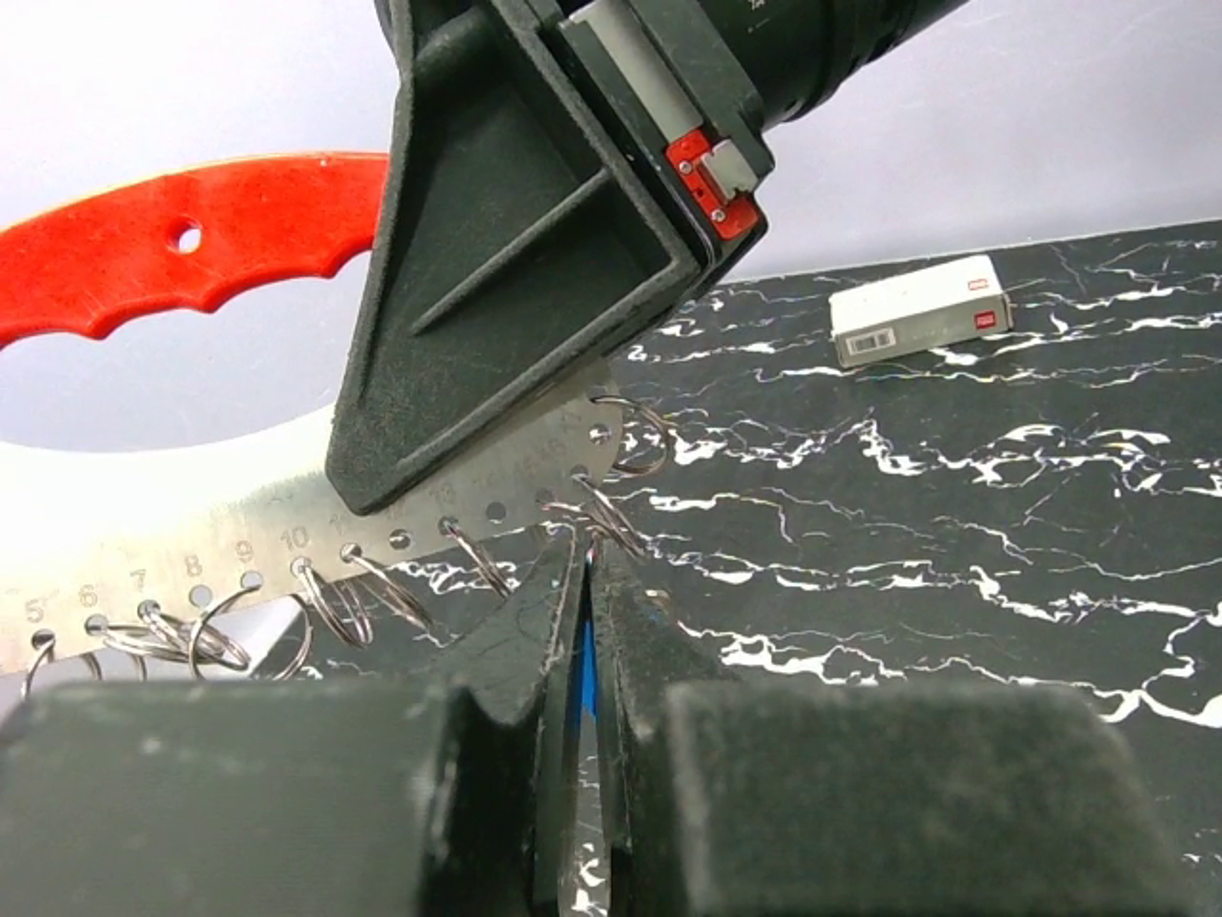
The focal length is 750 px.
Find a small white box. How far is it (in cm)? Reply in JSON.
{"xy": [948, 304], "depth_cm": 51.1}
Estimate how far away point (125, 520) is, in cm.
14.3
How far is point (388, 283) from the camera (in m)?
0.145
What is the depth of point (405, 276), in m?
0.145
